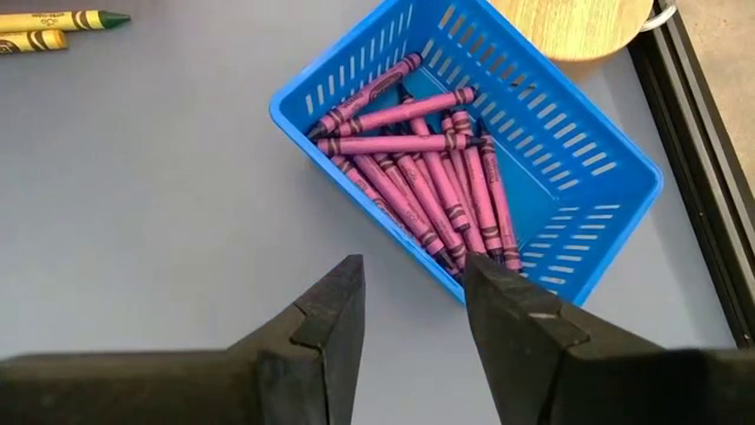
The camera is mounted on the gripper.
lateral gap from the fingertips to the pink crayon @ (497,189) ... right by 5.5 cm
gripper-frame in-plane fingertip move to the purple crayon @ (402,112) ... right by 0.3 cm, up by 3.3 cm
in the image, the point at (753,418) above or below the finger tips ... below
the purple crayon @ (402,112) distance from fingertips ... 11.8 cm
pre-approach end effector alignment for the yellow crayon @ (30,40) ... left by 18.2 cm, up by 6.9 cm
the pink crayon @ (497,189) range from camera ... 20.9 cm
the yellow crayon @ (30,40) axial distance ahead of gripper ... 10.8 cm
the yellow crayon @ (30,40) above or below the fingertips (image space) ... above
